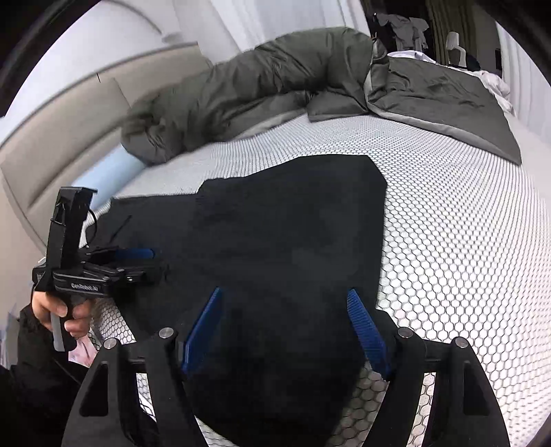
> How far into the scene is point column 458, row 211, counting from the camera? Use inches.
7.5 in
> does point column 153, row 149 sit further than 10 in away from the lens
yes
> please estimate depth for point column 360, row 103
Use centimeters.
54.7 cm
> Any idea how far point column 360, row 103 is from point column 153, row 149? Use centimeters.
80.5 cm
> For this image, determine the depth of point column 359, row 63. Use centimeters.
49.8 cm
